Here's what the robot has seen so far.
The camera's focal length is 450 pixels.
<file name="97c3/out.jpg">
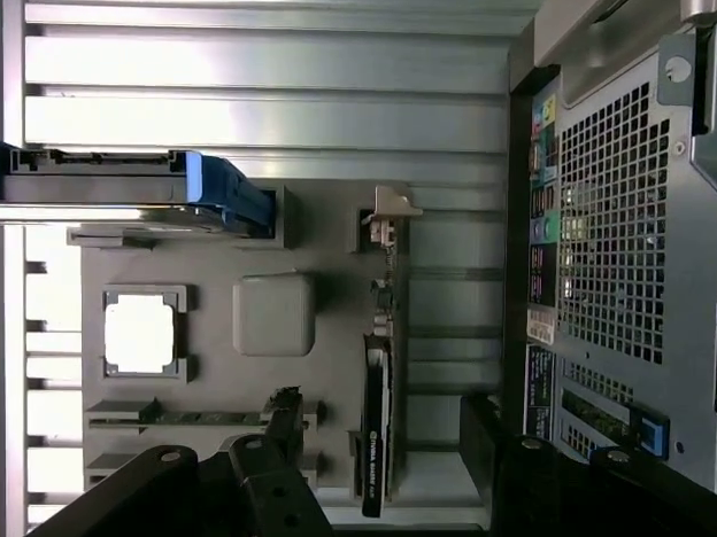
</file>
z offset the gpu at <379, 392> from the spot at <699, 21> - 7.5 cm
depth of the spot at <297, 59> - 30.5 cm
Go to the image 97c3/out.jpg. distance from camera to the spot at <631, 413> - 18.4 cm
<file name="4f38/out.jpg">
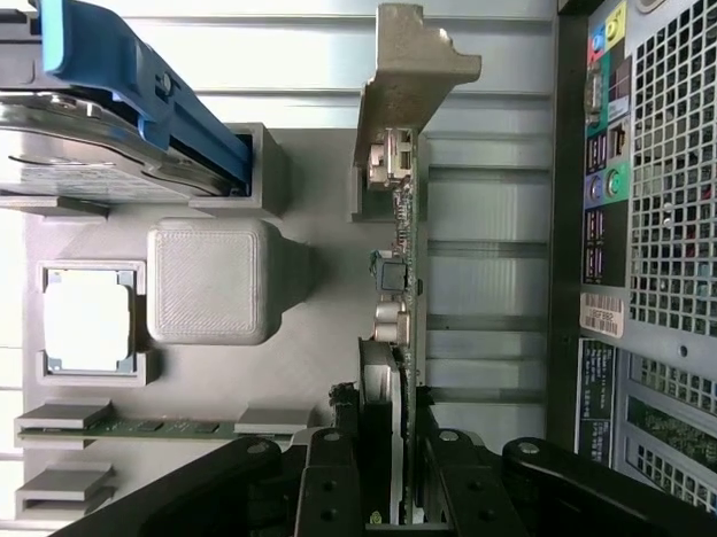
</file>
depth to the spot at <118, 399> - 24.2 cm
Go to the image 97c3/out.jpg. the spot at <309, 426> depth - 28.1 cm
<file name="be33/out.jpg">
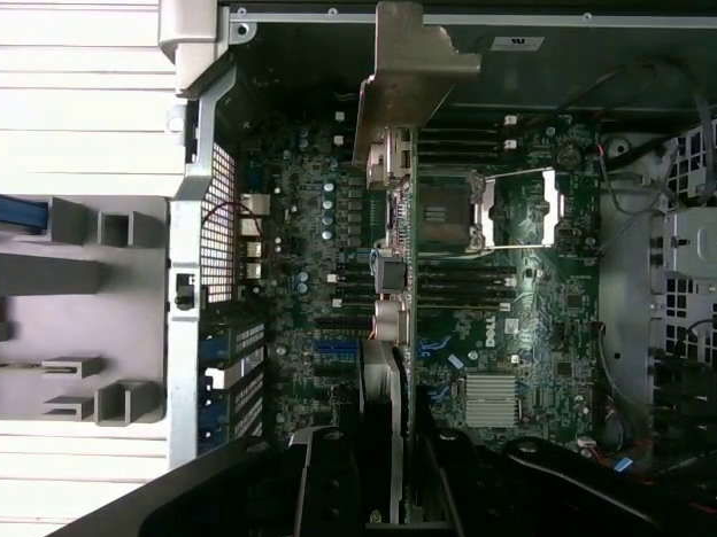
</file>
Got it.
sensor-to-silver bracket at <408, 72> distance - 10.9 cm
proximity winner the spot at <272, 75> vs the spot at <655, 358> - The spot at <272, 75>
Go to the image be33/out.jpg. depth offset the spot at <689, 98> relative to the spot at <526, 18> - 10.3 cm
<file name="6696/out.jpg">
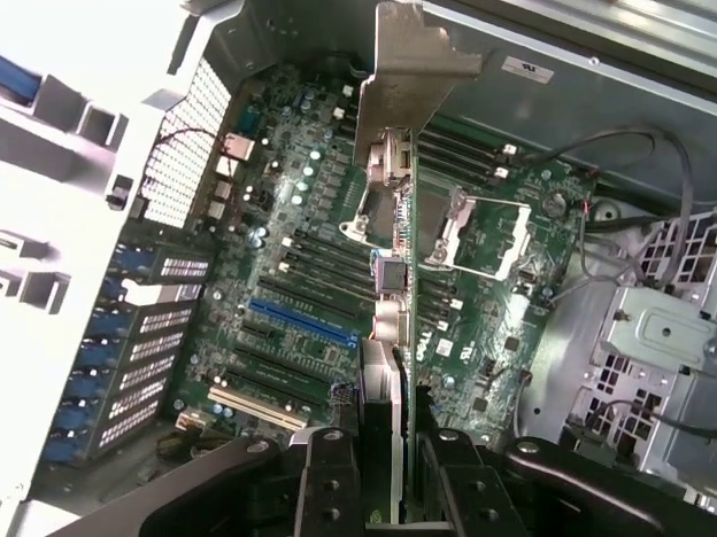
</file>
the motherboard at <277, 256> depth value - 38.8 cm
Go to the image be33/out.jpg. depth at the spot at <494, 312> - 38.8 cm
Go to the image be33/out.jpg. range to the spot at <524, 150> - 39.1 cm
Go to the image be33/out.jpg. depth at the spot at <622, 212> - 39.6 cm
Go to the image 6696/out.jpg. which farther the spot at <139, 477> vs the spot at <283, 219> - The spot at <283, 219>
